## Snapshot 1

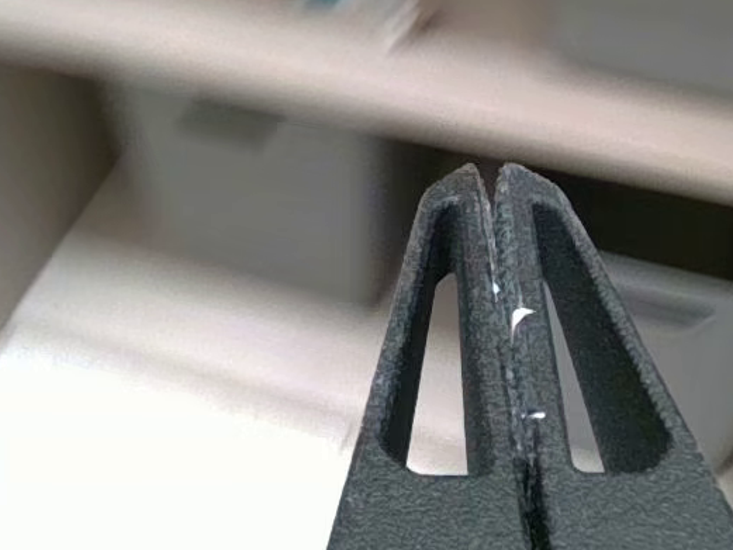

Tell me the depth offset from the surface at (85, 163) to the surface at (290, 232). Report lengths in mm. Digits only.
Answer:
-143
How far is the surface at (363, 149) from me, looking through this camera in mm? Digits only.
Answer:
775
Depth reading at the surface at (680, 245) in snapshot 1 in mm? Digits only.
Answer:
755
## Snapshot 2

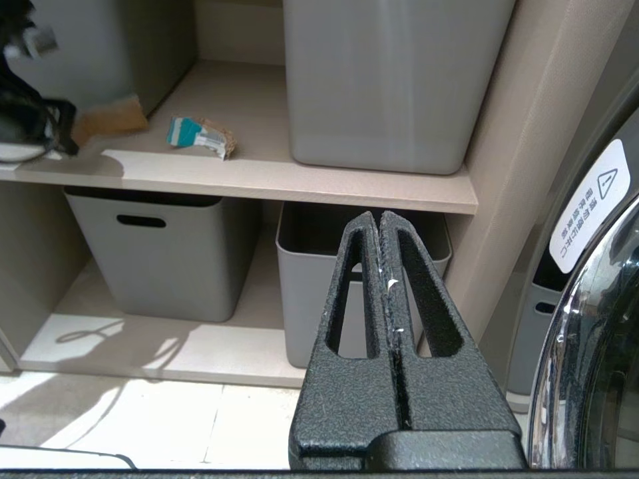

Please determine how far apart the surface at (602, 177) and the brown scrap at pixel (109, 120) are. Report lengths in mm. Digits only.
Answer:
619
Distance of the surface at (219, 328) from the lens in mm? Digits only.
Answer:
897
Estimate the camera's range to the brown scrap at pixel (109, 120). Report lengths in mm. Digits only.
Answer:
629
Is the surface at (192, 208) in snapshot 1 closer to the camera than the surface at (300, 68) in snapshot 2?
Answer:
No
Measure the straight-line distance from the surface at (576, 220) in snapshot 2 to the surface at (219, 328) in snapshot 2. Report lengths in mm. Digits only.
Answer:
734
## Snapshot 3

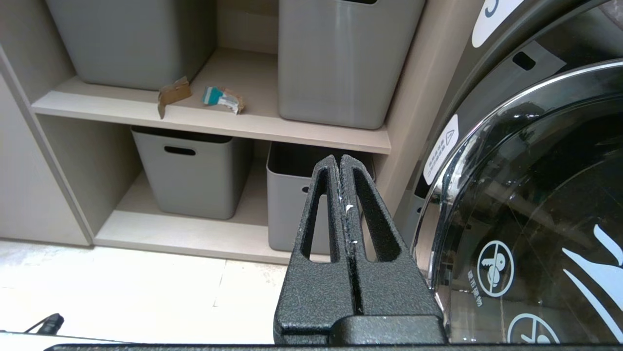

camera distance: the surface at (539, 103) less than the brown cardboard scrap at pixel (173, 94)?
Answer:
Yes
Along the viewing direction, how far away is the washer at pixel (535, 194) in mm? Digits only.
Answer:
278
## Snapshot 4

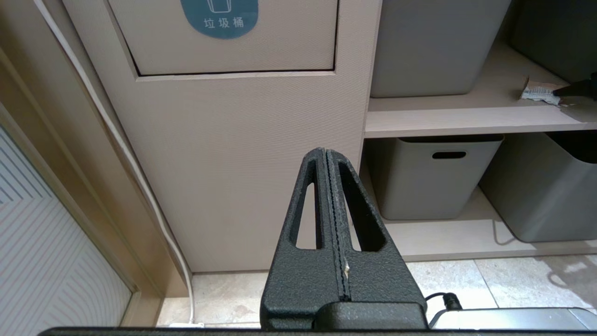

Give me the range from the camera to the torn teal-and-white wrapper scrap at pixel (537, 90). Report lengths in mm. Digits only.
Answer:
630
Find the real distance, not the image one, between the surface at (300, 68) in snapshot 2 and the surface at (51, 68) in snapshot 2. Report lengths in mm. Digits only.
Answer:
339
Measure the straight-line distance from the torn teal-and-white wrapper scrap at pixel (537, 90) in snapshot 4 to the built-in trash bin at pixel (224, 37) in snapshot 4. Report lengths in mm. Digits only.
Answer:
641
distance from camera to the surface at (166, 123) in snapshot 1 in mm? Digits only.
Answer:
815
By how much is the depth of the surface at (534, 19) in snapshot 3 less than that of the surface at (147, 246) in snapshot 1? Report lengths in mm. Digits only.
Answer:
738
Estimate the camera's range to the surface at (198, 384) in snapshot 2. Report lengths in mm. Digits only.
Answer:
837
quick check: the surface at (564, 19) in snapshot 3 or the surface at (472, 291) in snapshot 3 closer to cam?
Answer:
surface at (564, 19) in snapshot 3
